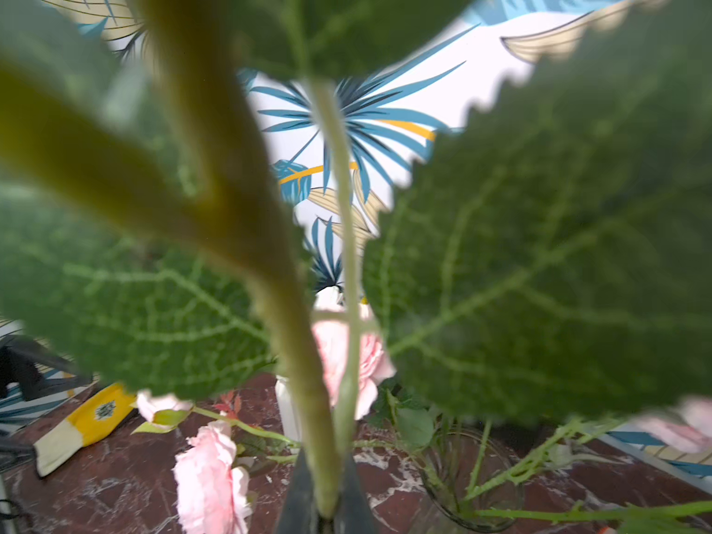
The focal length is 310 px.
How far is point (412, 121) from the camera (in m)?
0.591
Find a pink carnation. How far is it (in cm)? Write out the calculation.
Position in the image: (214, 507)
Opposite edges: (177, 491), (247, 484)
Apparent span = √((247 - 177)² + (491 - 484)²) = 70 px
Actual span ≈ 4.5 cm
Distance = focal length · actual span / apparent span = 310 · 4.5 / 70 = 19.9 cm
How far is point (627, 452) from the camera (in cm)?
54.4
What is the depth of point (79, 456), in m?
0.587
